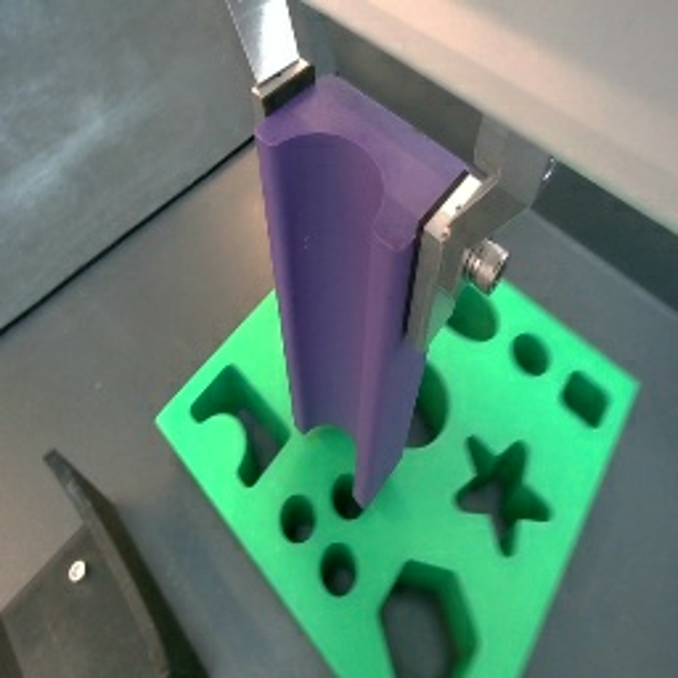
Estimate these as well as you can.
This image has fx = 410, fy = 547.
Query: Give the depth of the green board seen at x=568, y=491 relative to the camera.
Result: 0.247 metres
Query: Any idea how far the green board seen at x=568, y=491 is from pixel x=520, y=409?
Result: 0.045 metres
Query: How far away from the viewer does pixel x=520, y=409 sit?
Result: 0.270 metres
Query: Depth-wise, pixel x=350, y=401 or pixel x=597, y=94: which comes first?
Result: pixel x=597, y=94
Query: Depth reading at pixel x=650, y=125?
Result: 0.061 metres
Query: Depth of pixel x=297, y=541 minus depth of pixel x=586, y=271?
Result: -0.109 metres
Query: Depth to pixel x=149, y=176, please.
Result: 0.419 metres
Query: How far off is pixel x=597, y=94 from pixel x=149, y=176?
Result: 0.432 metres
